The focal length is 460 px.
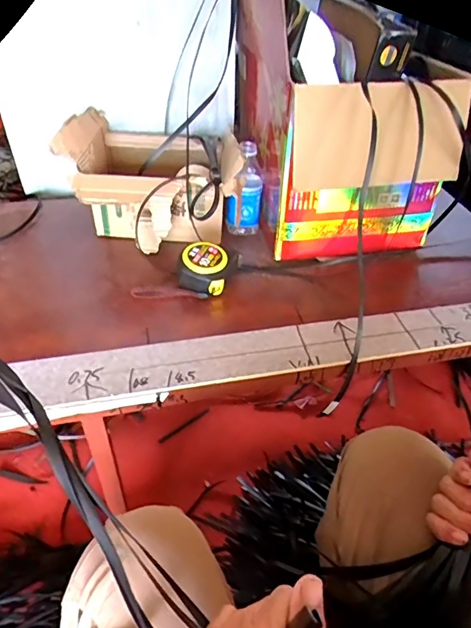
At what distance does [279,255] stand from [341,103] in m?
0.256

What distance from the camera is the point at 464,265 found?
80.5 centimetres

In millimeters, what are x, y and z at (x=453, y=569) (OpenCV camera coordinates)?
(201, 236, 424)

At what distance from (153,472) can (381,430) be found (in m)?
0.617

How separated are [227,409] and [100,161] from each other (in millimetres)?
585

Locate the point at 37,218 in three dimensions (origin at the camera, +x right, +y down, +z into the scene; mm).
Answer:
(-376, -182, 871)

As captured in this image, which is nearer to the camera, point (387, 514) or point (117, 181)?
point (387, 514)

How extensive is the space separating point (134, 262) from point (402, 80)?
0.504 metres

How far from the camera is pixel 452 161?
29.17 inches

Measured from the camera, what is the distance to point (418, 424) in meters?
1.144

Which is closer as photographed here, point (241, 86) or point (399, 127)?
point (399, 127)

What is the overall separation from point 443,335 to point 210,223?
1.332ft

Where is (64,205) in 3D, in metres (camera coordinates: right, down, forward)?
(-0.339, -0.217, 0.914)

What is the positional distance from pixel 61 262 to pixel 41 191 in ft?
0.868

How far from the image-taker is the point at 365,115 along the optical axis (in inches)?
24.70

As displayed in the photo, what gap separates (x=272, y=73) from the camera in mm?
691

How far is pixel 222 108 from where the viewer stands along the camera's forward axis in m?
0.901

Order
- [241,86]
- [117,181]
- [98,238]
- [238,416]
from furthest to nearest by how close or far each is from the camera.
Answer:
[238,416] > [241,86] > [98,238] > [117,181]

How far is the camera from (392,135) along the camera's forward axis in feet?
2.361

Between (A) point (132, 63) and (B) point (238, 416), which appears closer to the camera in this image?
(A) point (132, 63)

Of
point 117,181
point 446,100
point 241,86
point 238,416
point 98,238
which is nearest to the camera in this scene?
point 446,100

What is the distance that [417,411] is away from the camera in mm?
1153

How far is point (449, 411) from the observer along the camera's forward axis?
1173mm
